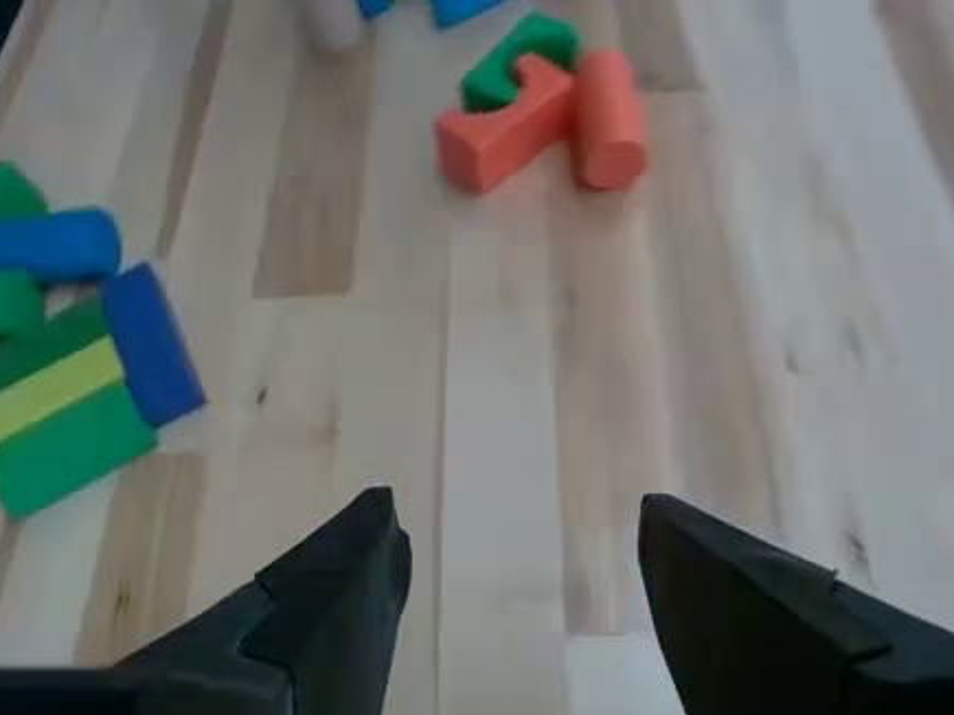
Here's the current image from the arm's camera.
Question: Please say distance from gripper finger tip until the small blue block located at [163, 376]. Roughly is fine. Spell it out.
Answer: Twenty-two centimetres

Question: Please say distance from gripper finger tip until the orange bar located at [487, 141]. Roughly is fine. Spell it out.
Answer: Twenty-four centimetres

